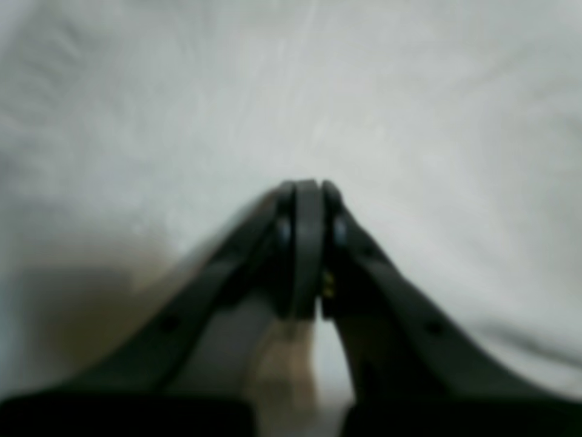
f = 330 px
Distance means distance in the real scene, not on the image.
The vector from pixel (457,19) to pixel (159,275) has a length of 0.144 m.
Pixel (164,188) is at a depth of 0.112 m.
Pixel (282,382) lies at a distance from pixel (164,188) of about 0.082 m.
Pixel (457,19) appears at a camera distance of 0.123 m.
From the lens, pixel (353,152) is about 0.121 m away.
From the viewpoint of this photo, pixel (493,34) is 0.126 m away.
